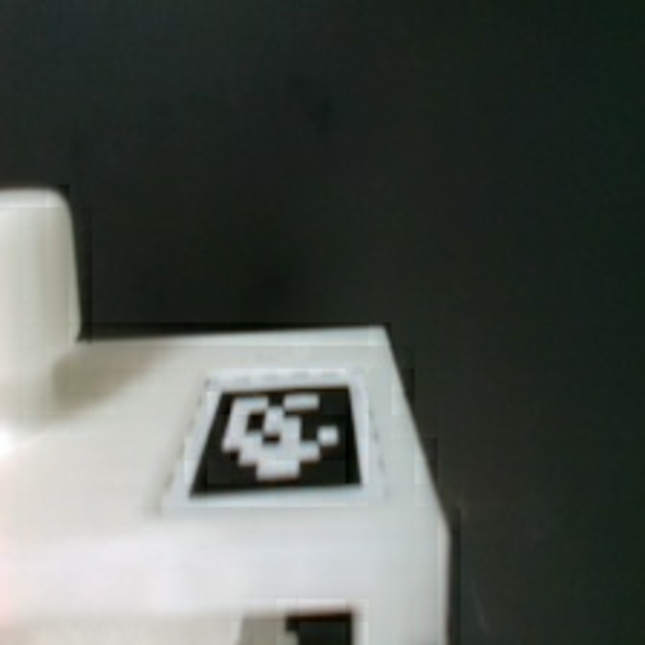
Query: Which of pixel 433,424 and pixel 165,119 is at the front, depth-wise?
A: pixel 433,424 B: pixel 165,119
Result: B
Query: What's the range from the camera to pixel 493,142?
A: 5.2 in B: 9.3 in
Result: A
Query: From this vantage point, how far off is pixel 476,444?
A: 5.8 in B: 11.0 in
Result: A
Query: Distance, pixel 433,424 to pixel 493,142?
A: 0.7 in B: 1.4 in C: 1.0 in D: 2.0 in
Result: D
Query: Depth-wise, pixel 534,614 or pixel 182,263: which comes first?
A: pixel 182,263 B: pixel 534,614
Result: A
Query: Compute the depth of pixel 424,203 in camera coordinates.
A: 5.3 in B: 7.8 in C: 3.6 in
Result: A
